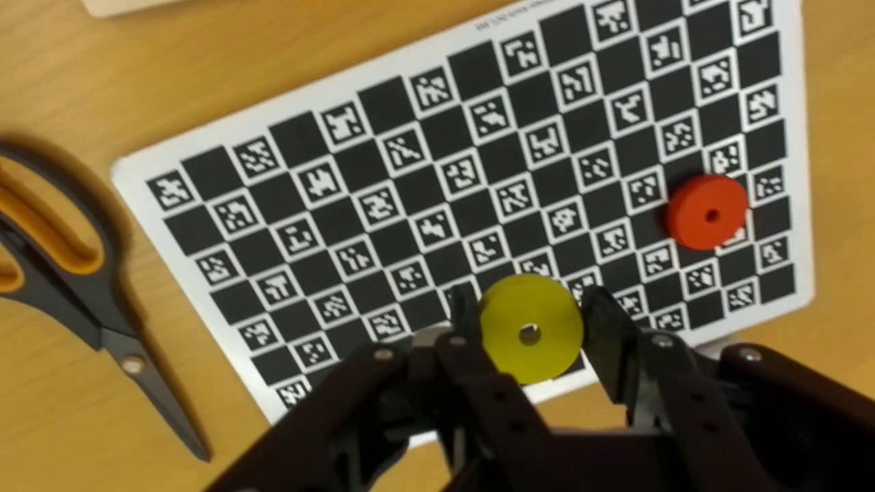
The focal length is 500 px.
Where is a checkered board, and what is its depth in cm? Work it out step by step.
Pixel: (478, 161)
Endpoints: (161, 255), (806, 136)
Size in pixels = √((806 − 161)² + (255 − 136)²) = 656 px
Real size ≈ 30.3 cm
Depth = focal length × real size / size in pixels = 500 × 30.3 / 656 = 23.1 cm
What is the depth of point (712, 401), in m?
0.096
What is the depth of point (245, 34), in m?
0.196
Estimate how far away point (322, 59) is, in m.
0.203
